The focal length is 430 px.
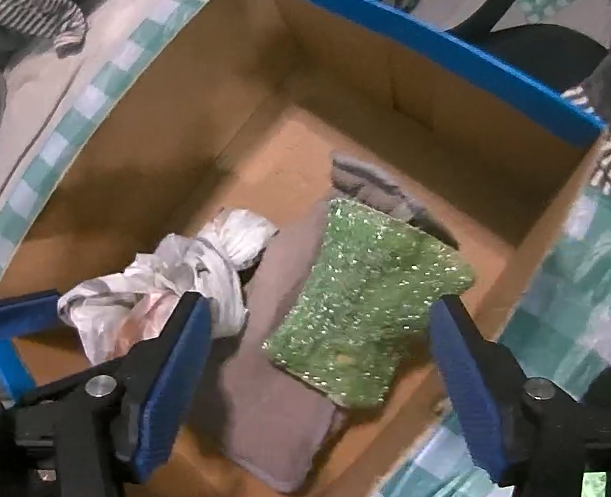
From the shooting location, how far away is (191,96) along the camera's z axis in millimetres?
268

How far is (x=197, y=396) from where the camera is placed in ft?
0.880

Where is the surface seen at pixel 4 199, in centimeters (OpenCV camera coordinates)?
(-64.4, -8.4, 75.7)

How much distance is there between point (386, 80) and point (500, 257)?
0.136m

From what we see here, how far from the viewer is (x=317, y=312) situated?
0.231m

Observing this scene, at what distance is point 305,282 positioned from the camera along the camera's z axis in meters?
0.236

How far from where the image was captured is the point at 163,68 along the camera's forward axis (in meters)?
0.235

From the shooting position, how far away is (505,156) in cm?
23.4

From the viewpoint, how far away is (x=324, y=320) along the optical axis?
0.229m

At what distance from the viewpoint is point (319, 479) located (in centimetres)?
25.9

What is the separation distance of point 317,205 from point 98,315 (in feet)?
0.441

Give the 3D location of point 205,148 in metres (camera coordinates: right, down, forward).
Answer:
(-0.074, -0.073, 0.309)

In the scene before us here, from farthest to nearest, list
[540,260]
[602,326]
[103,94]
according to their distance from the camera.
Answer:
1. [103,94]
2. [602,326]
3. [540,260]

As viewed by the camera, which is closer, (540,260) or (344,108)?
(540,260)

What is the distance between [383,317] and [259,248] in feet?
0.283

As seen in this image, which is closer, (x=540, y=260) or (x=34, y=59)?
(x=540, y=260)

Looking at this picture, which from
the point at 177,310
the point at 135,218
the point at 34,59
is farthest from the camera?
the point at 34,59

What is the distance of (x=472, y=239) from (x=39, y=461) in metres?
0.258

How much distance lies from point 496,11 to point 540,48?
0.085 m

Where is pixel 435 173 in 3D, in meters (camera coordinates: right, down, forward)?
(0.088, -0.050, 0.280)

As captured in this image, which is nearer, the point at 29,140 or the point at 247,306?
the point at 247,306

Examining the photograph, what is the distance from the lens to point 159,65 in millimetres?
231

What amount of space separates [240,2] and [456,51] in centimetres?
14.4
